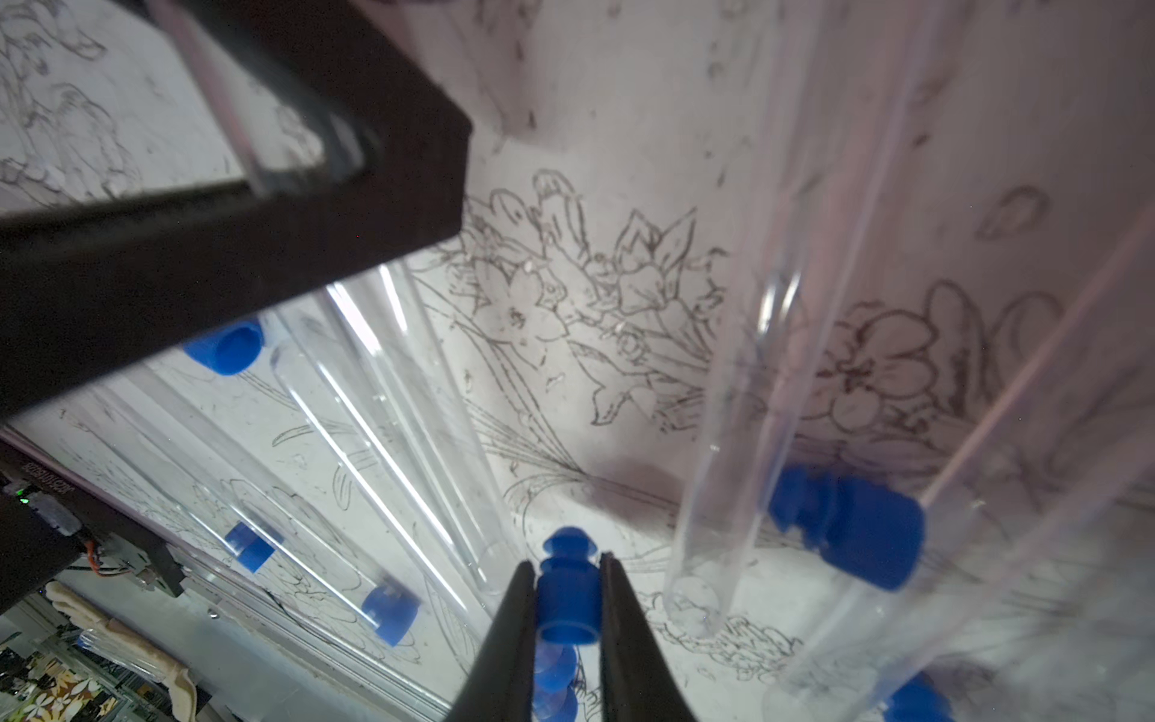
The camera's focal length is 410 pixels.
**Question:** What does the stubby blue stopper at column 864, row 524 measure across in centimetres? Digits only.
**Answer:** 1.5

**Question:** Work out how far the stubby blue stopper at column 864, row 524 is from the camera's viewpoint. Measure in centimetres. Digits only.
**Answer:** 6.7

